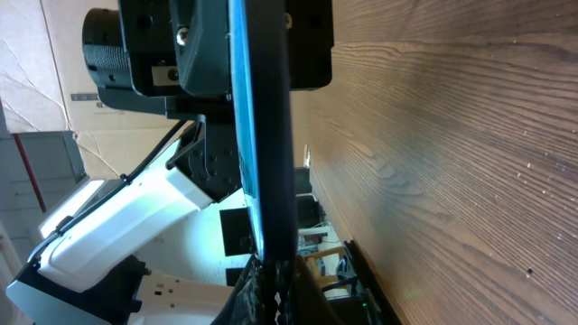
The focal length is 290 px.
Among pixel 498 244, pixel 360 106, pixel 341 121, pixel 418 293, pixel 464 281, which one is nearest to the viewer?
pixel 498 244

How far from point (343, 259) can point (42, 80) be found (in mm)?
837

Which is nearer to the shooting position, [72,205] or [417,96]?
[417,96]

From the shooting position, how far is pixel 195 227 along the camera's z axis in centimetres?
318.7

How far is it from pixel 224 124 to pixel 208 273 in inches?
135.41

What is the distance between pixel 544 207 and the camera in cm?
19.4

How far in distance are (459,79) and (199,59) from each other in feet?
0.803

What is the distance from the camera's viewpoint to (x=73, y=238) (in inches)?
11.23

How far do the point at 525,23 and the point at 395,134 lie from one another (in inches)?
7.58

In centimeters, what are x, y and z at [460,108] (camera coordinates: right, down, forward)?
(15.7, -4.7, 26.3)

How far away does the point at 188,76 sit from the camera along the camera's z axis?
0.118 meters

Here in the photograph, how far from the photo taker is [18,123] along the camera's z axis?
0.751 metres

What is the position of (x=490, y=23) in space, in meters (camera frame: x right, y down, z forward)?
(0.158, -0.106, 0.224)

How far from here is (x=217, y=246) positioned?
322.7cm

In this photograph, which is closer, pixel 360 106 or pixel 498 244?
pixel 498 244

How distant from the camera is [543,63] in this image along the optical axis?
188mm

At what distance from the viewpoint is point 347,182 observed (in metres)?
0.580

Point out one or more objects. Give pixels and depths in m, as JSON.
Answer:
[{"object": "phone", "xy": [267, 135], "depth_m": 0.054}]
